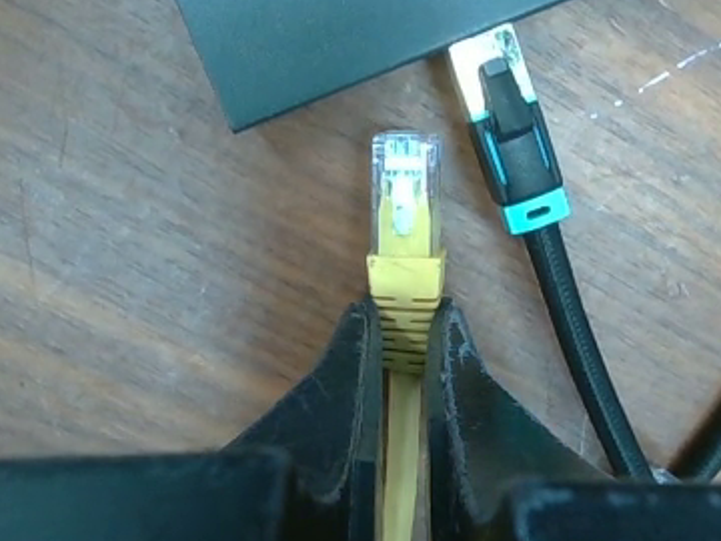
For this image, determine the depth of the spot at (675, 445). approx. 163 millimetres
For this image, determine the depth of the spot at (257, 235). approx. 151 millimetres
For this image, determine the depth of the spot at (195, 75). approx. 144 millimetres
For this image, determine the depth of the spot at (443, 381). approx. 107 millimetres
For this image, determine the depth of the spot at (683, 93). approx. 146 millimetres
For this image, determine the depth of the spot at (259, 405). approx. 159 millimetres
